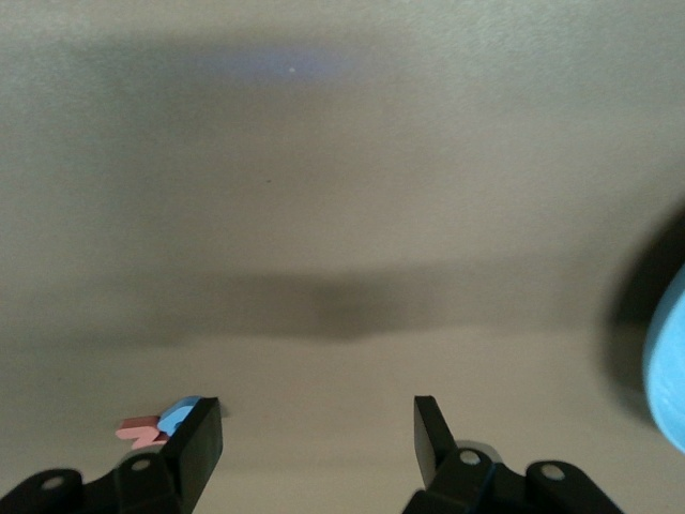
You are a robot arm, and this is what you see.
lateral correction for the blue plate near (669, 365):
Right by 18 centimetres.
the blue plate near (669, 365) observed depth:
22 centimetres.
